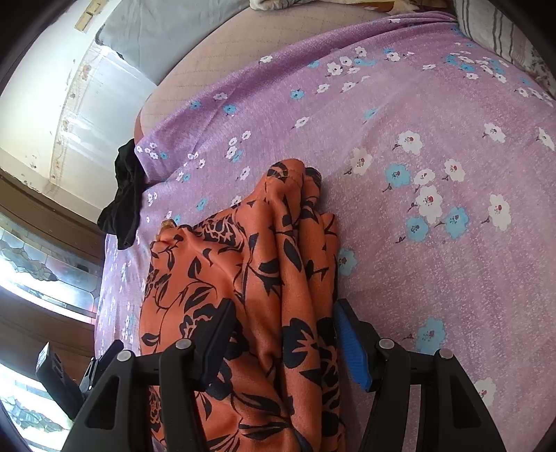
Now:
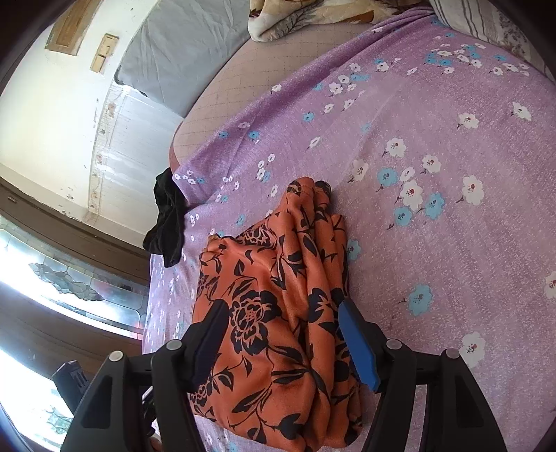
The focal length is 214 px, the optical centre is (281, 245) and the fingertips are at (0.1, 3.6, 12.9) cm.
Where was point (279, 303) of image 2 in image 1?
[244, 332]
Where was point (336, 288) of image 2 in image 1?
[325, 318]
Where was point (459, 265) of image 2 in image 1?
[480, 299]
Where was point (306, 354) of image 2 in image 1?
[284, 404]
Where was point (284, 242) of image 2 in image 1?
[257, 244]
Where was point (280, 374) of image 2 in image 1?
[251, 429]
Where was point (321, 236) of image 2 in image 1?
[308, 242]
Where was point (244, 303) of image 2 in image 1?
[198, 320]
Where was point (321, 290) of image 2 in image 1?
[304, 323]
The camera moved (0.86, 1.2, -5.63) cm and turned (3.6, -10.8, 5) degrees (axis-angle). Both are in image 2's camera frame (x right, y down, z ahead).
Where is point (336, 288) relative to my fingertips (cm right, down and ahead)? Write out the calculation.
Match in image 1: (325, 318)
Lens distortion: small
Without the rotation = (325, 318) rotated by (-3.6, 10.8, -5) degrees = (379, 332)
Disparity in y = 332 - 288 = 44 px
Pixels from centre = 332 - 245 = 87 px
Depth = (focal length × move down - pixels from centre × move ahead) / disparity = (214 × 1.2 - 87 × (-5.63)) / 44 = (256.8 - (-489.81)) / 44 = 746.61 / 44 = 17.0 cm
Right of the camera ≈ 4.5 cm
Down from the camera ≈ 3.6 cm
Offset = (right, down, depth) - fingertips = (4.5, 3.6, 17.0) - (0.1, 3.6, 12.9) = (4.4, 0.0, 4.1) cm
Would closing now pinch that exact spot? no
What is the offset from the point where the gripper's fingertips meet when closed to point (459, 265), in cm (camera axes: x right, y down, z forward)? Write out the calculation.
Match in image 1: (480, 299)
Lens distortion: too large to triangulate
Estimated depth ≈ 11.3 cm
Right of the camera ≈ 12.7 cm
Down from the camera ≈ 1.4 cm
Offset = (right, down, depth) - fingertips = (12.7, 1.4, 11.3) - (0.1, 3.6, 12.9) = (12.6, -2.2, -1.6) cm
Would closing now pinch that exact spot? no
